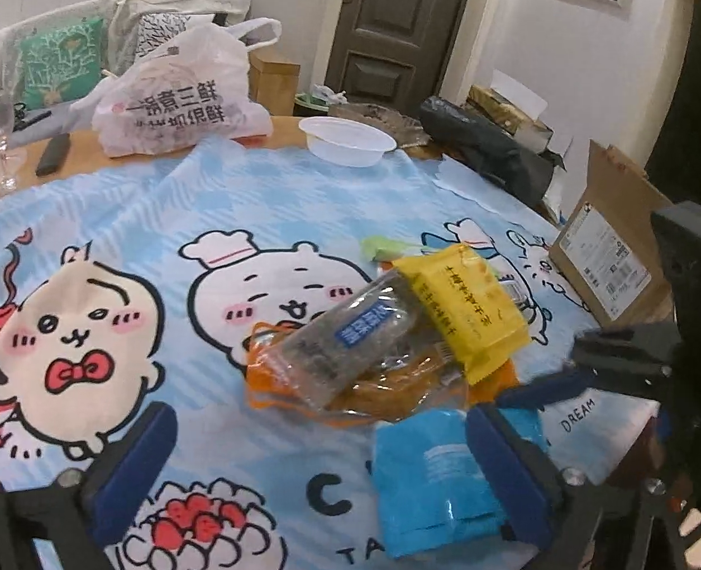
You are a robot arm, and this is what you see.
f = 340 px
Q1. Tell me the distance from the camera to the blue cartoon tablecloth located at (111, 206). Measure in cm. A rough figure will do.
A1. Roughly 26 centimeters from the viewpoint.

Q2. Kindly provide the distance between the blue packet located at (435, 485) and the open cardboard box located at (603, 262). Measure in cm. A rough figure will do.
A2. That's roughly 35 centimeters.

Q3. Which is the far one, the open cardboard box located at (603, 262) or the blue packet located at (435, 485)?
A3. I think the open cardboard box.

Q4. Okay, the surface at (542, 60) versus the black bag located at (486, 144): which one's closer to the camera?
A4. The black bag located at (486, 144) is nearer the lens.

Q5. Estimate how far from the lens the surface at (407, 164) is. Measure in cm. A rough figure will do.
A5. 49 centimeters.

Q6. Give me the range from the camera to the white plastic bag located at (179, 99). Measure in cm. A rough figure will do.
A6. 32 centimeters.

Q7. Would the surface at (484, 453) be farther from the viewpoint than the surface at (439, 516)? Yes or no?
A7. no

Q8. Let me know the depth of the surface at (513, 54). Measure in cm. A rough figure will do.
A8. Roughly 160 centimeters.

